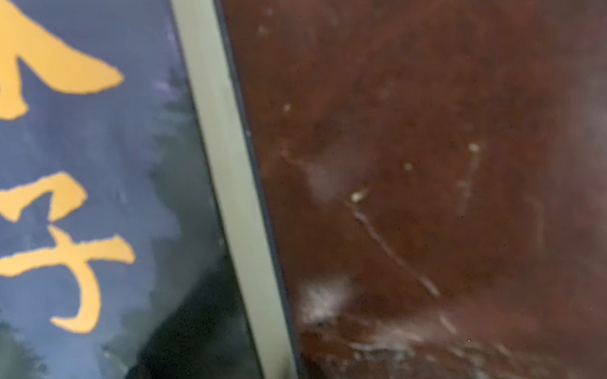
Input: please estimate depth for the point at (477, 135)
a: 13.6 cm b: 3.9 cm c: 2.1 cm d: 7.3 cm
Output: d
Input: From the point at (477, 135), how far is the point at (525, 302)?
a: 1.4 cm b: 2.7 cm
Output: b
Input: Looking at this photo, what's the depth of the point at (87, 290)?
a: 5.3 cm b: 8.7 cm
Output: b
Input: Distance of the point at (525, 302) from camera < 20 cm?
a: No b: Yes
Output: b
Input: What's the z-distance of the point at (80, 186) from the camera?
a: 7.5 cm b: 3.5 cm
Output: a
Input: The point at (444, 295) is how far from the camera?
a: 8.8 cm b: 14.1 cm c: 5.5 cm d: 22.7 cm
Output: a
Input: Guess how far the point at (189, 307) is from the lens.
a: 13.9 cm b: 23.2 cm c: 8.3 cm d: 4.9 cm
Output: c
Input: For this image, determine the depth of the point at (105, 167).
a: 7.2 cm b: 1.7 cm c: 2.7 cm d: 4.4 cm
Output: a
